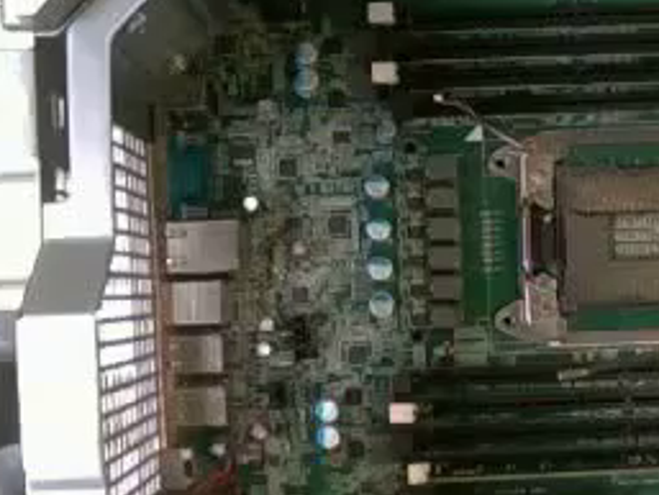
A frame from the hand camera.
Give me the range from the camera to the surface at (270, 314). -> 14.1 inches
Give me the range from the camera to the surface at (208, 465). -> 13.4 inches
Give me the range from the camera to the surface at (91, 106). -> 9.0 inches
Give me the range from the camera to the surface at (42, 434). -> 8.2 inches
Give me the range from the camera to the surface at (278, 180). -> 14.2 inches
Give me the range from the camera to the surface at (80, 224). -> 8.9 inches
